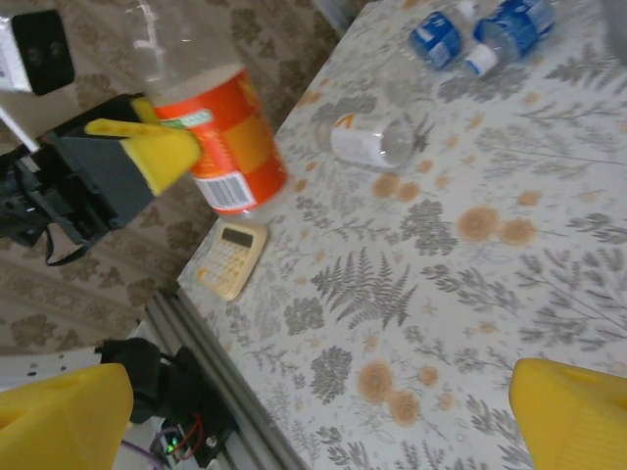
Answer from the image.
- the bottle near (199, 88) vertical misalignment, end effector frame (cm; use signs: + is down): -5.7
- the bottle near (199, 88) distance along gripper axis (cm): 14.5
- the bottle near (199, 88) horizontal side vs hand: left
